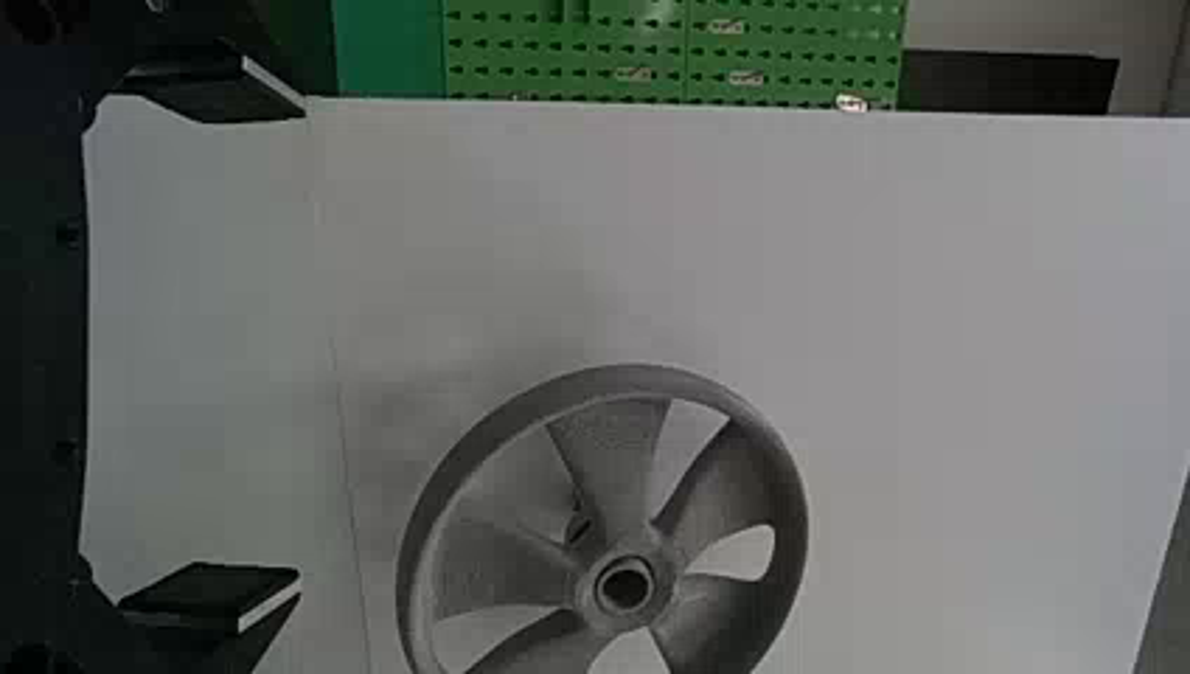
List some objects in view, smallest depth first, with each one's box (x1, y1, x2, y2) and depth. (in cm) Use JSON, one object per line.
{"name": "gray metal fan wheel", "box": [396, 365, 808, 674], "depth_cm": 40.4}
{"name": "green perforated panel", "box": [441, 0, 907, 110], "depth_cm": 121.4}

